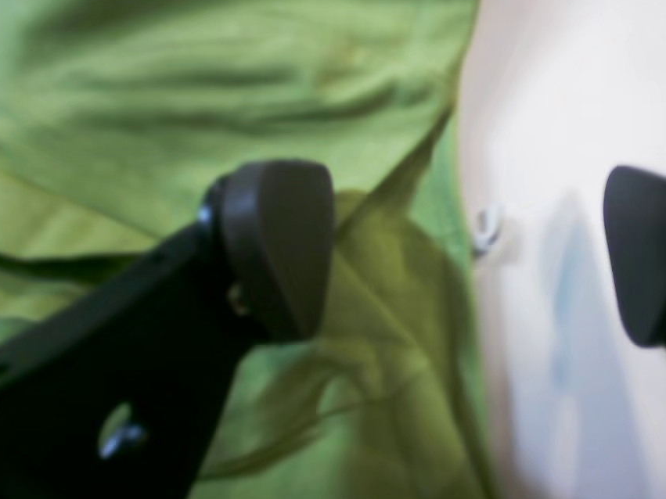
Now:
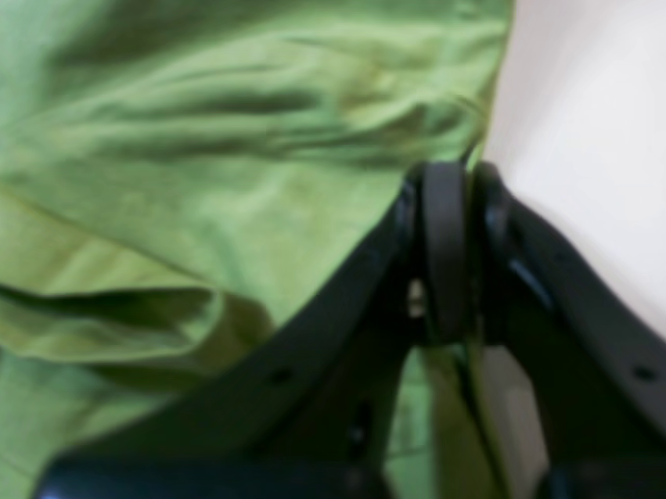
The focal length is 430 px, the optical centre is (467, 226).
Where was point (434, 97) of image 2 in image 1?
moved
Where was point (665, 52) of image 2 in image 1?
[606, 111]
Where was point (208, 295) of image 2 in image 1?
hidden
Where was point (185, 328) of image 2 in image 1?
hidden
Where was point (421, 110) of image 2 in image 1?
moved
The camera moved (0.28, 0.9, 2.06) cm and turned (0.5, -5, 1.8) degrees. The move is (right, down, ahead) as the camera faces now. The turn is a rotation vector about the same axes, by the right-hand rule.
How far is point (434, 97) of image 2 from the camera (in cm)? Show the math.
Same point in image 1: it moved, so can't triangulate
Depth by eye ≈ 11.0 cm
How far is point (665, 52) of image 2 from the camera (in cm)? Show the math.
Same point in image 1: (606, 111)
Lens distortion: small
Corrected for the turn = (606, 111) rotated by (-0.5, 5, -1.8) degrees = (645, 106)
Parallax in y = 106 − 52 = 54 px
Pixels from centre = 106 − 226 = -120 px
Depth = (focal length × move down − pixels from centre × move ahead) ÷ parallax = (430 × 0.9 − (-120) × 2.06) ÷ 54 = (387 − (-247.2)) ÷ 54 = 634.2 ÷ 54 = 11.7 cm
